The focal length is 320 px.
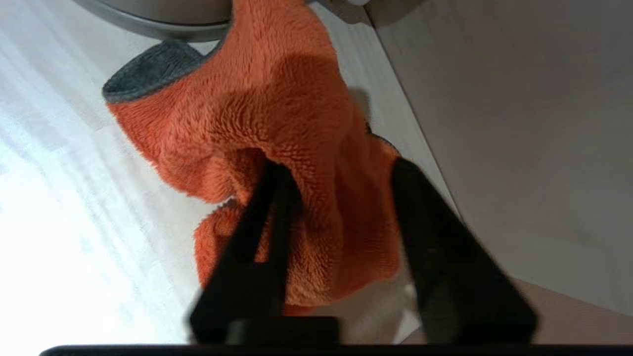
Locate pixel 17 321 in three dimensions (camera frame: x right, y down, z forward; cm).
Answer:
(-14.0, 6.6, 14.8)

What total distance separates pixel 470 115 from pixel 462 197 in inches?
2.63

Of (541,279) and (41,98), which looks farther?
(541,279)

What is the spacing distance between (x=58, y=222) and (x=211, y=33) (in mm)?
119

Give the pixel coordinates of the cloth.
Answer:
[277, 99]

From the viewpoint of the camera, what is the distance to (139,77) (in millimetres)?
143

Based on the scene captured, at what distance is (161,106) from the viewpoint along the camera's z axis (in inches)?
5.35

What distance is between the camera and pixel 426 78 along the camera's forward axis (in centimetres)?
17.5

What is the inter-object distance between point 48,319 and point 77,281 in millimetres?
21

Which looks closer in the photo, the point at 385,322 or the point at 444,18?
the point at 444,18

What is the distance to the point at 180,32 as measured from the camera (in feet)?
0.505

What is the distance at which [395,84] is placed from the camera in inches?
8.07

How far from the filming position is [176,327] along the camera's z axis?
0.564ft

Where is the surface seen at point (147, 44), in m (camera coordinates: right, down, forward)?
(-0.087, -0.069, 0.162)

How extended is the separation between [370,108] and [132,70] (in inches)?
5.27

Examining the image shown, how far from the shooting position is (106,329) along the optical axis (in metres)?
0.160

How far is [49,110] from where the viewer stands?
151 mm

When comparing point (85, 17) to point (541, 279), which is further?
point (541, 279)
